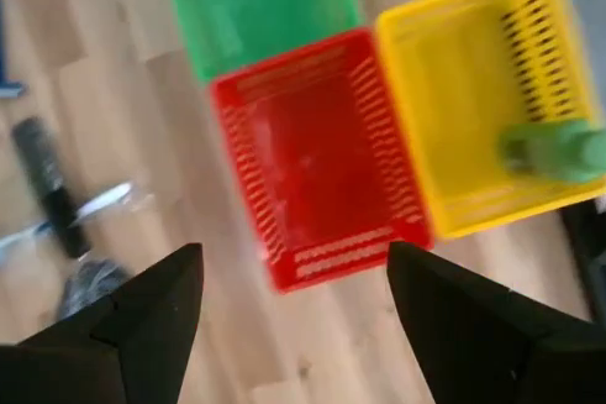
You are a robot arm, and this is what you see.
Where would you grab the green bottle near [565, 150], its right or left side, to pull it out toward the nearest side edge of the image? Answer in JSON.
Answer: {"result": "right"}
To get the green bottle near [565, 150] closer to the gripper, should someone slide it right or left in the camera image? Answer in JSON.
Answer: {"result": "left"}
